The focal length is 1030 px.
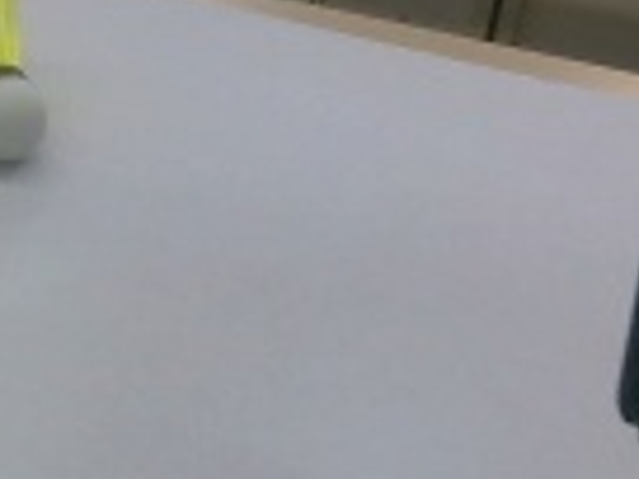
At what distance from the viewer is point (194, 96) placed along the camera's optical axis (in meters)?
0.382

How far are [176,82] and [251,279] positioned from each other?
0.138 m

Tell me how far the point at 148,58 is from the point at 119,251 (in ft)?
0.502

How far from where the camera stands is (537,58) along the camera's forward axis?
0.550 m

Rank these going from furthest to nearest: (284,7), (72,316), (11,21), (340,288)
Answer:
1. (284,7)
2. (11,21)
3. (340,288)
4. (72,316)

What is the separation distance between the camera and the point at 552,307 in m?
0.294

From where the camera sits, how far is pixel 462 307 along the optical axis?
28.6cm

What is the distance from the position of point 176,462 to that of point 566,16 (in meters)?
1.404

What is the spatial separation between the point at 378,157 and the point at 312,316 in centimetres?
10.5

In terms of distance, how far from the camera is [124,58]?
1.335ft

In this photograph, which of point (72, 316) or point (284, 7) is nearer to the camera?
point (72, 316)

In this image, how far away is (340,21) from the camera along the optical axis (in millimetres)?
558

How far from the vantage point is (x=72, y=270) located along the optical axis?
0.871ft

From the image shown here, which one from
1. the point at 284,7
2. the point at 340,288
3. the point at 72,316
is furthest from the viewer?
the point at 284,7

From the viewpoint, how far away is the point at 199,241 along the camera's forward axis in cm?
29.0

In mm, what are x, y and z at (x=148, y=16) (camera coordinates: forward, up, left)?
(453, 101, 76)

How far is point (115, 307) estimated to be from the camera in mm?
255

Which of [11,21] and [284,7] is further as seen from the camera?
[284,7]

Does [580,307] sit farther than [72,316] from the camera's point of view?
Yes

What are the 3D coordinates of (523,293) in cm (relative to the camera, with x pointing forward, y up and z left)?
(29.8, -1.4, -5.2)

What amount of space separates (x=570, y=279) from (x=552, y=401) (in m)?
0.061

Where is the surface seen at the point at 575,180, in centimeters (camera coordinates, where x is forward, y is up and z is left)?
(36.7, 2.0, -8.1)

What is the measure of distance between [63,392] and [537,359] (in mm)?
117
